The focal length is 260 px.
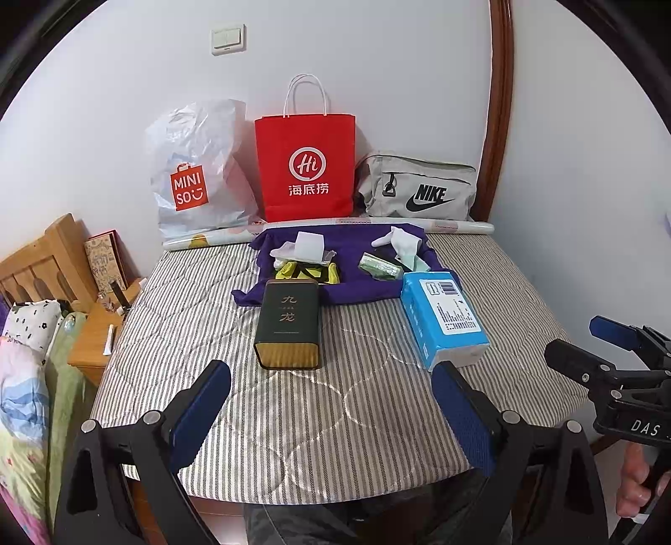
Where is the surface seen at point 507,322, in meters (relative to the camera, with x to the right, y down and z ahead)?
(0.335, 0.058, 0.406)

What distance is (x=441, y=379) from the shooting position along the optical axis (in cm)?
10.1

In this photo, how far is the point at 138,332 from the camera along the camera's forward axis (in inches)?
14.41

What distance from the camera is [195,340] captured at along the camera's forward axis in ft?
1.201

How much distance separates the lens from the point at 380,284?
0.419 m

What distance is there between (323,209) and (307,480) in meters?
0.575

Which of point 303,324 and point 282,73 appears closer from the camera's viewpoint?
point 303,324

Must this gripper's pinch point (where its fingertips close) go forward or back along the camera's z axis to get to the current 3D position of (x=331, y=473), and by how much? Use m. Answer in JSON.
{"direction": "forward", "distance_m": 0.105}

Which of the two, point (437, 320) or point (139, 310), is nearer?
point (437, 320)

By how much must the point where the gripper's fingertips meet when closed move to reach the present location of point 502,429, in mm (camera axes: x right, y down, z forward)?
(55, 9, -71)

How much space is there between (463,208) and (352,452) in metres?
0.654

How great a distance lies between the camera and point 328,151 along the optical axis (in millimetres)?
529

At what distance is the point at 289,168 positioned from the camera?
1.787ft

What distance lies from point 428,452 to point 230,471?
0.233 meters

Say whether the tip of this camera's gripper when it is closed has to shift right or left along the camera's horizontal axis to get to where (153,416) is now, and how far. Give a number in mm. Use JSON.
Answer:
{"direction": "left", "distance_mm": 59}

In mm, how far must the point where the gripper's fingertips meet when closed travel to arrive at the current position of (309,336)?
177

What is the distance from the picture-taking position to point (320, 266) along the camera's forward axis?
461mm

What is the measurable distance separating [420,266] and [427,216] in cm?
21.3

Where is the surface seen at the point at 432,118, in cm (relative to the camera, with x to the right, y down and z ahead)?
(29.9, -51.1, 59.5)

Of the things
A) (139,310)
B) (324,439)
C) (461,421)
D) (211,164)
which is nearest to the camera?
(461,421)

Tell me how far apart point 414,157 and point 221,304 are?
0.570m

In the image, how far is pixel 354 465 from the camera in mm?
242

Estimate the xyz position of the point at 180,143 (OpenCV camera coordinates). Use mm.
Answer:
(-328, -322, 421)

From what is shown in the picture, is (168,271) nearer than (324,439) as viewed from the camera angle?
No

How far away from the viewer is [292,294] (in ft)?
1.168

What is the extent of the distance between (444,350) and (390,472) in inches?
6.44

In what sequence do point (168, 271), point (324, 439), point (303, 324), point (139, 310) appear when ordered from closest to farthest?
point (324, 439) → point (303, 324) → point (139, 310) → point (168, 271)
